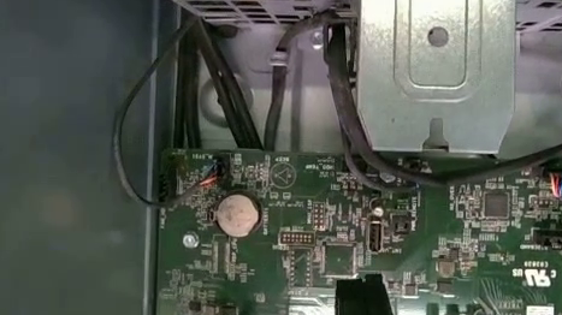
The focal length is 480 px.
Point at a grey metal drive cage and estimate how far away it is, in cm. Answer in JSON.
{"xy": [433, 24], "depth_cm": 14.8}
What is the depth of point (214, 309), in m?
0.230
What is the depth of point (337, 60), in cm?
16.4
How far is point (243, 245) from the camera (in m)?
0.231
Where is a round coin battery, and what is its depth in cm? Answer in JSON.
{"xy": [237, 215], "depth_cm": 22.5}
